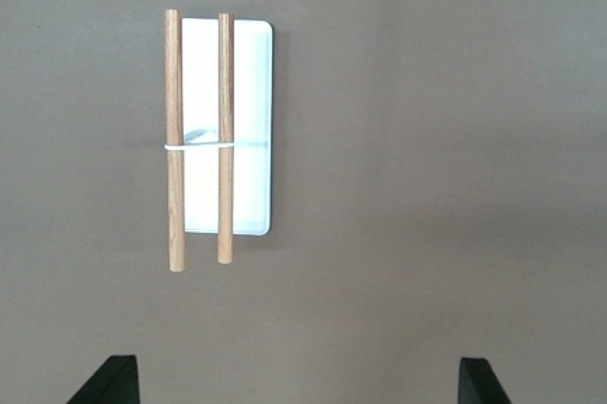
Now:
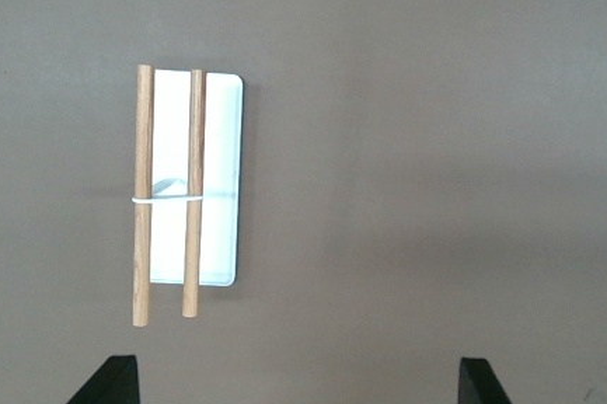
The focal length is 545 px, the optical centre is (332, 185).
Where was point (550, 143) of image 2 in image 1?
[593, 85]
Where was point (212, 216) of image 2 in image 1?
[245, 166]
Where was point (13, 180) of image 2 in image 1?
[52, 132]
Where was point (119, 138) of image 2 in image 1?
[152, 88]
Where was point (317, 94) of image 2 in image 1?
[348, 39]
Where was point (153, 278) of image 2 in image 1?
[188, 226]
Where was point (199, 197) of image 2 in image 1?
[231, 143]
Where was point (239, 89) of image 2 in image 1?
[268, 35]
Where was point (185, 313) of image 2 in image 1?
[221, 259]
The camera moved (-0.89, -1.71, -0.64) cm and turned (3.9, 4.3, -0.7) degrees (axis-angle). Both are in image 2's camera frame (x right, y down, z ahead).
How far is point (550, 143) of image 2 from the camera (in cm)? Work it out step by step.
Same point in image 1: (593, 85)
Lens distortion: small
Corrected for the turn = (593, 85) rotated by (-3.9, -4.3, 0.7) degrees = (543, 128)
Disparity in y = 128 - 143 = -15 px
Pixels from centre = 128 - 185 = -57 px
Depth = (focal length * move down - pixels from centre * move ahead) / disparity = (545 * (-1.71) - (-57) * (-0.64)) / (-15) = (-931.95 - 36.48) / (-15) = -968.43 / (-15) = 64.6 cm
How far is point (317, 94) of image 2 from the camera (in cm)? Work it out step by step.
Same point in image 1: (348, 39)
Lens distortion: small
Corrected for the turn = (348, 39) rotated by (-3.9, -4.3, 0.7) degrees = (309, 78)
Disparity in y = 78 - 94 = -16 px
Pixels from centre = 78 - 185 = -107 px
Depth = (focal length * move down - pixels from centre * move ahead) / disparity = (545 * (-1.71) - (-107) * (-0.64)) / (-16) = (-931.95 - 68.48) / (-16) = -1000.43 / (-16) = 62.5 cm
